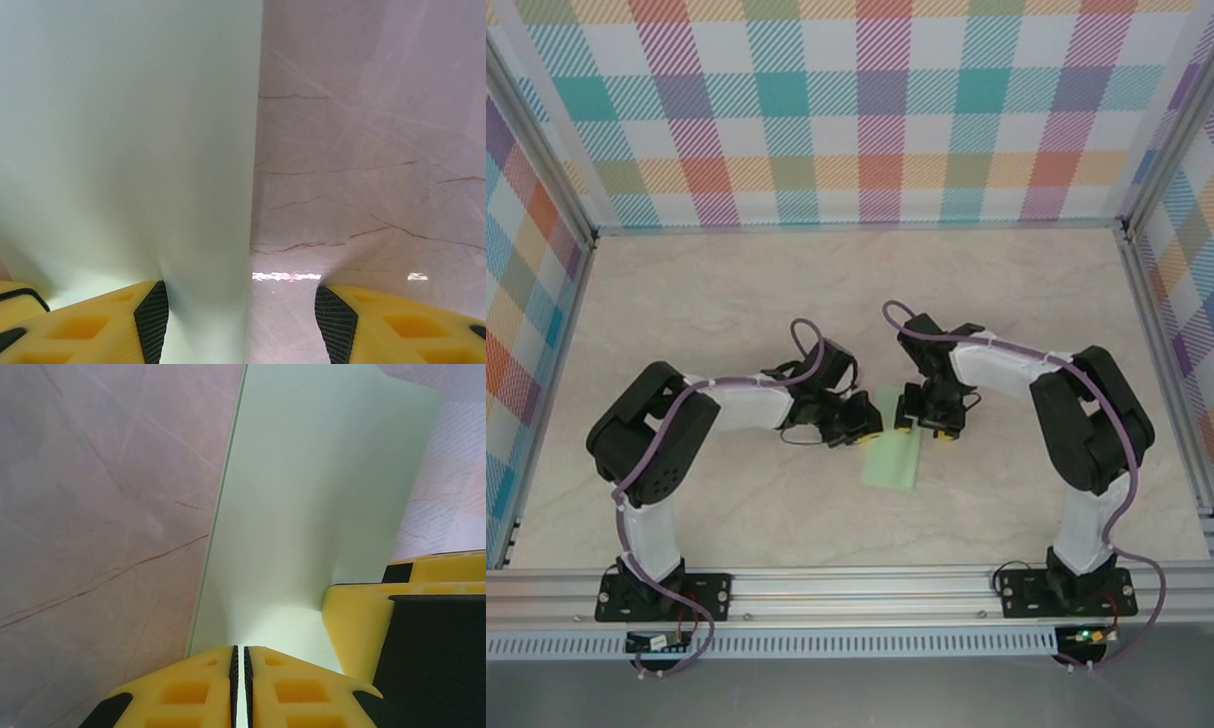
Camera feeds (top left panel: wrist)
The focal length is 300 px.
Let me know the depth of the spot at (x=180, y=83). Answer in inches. 2.5in
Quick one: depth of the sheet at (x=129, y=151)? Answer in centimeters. 7.3cm
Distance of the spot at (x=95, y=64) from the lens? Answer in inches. 2.5in
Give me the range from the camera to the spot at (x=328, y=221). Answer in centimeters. 7.5cm
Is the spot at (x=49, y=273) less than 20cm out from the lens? Yes
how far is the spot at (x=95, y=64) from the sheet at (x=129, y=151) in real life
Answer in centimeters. 2.1cm
